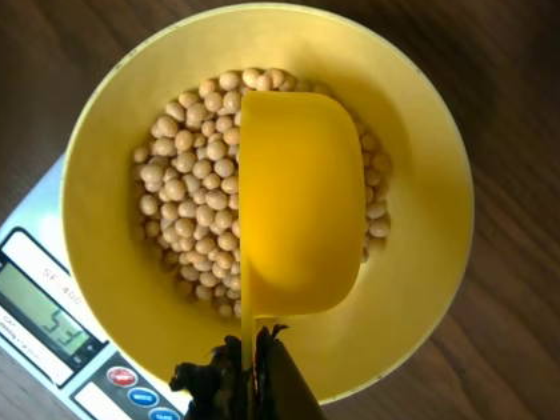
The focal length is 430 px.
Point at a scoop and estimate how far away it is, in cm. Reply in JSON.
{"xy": [302, 198], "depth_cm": 10.0}
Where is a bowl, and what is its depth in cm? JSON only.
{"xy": [350, 343], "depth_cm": 14.5}
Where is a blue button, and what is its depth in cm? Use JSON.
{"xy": [163, 416], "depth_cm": 20.9}
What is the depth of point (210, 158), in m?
0.149
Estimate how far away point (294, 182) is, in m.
0.100
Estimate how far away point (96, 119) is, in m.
0.123
